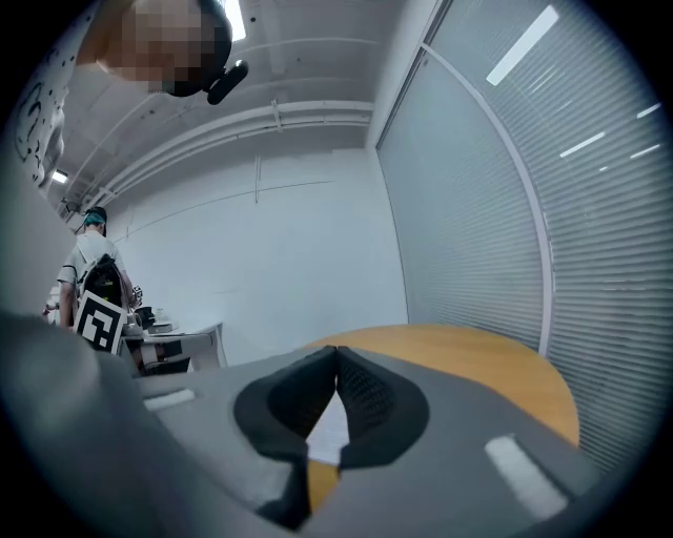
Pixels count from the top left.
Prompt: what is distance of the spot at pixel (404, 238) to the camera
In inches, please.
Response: 50.6 in, roughly.

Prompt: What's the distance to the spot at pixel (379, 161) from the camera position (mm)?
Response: It's roughly 1455 mm from the lens.

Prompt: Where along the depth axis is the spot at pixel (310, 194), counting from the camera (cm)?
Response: Maybe 165.8 cm.

